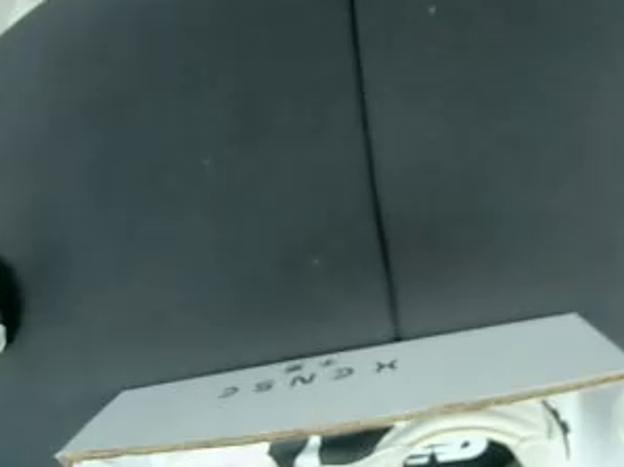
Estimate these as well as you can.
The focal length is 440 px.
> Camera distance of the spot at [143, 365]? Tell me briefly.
I'd estimate 0.338 m.
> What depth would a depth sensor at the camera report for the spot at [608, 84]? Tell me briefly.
About 0.245 m from the camera.
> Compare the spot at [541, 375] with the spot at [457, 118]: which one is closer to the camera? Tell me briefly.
Pretty sure it's the spot at [541, 375].
